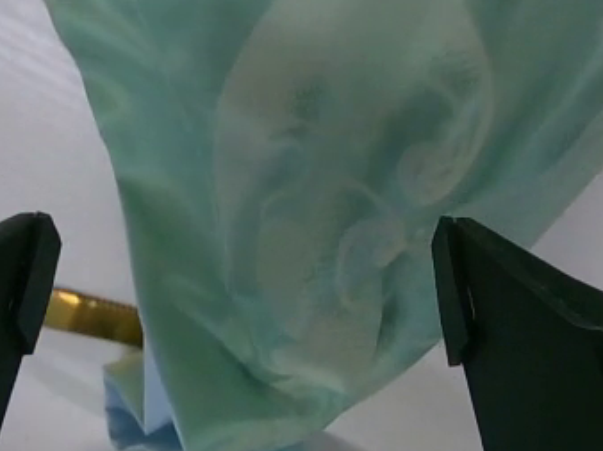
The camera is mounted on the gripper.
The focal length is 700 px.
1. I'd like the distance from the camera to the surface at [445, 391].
26.5 centimetres
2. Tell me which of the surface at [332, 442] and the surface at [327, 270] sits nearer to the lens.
The surface at [327, 270]
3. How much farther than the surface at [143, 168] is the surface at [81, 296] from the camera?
4.0 centimetres
